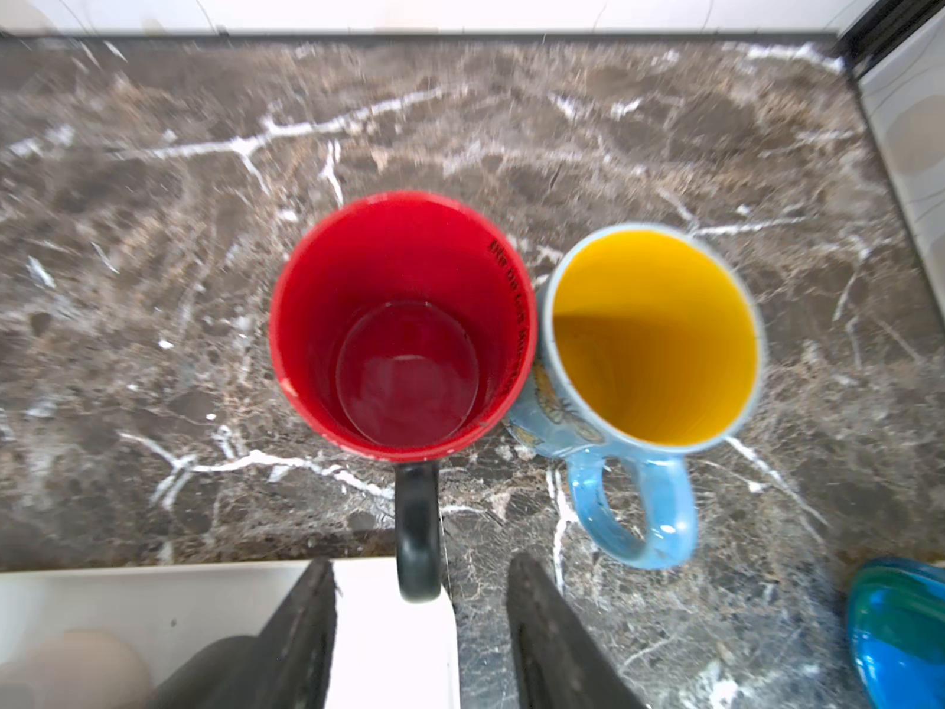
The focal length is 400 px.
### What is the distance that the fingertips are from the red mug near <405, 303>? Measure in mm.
184

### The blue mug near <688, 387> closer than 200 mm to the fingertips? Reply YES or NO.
YES

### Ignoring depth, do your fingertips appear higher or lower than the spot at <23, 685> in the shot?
higher

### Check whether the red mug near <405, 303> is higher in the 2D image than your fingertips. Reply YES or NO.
YES

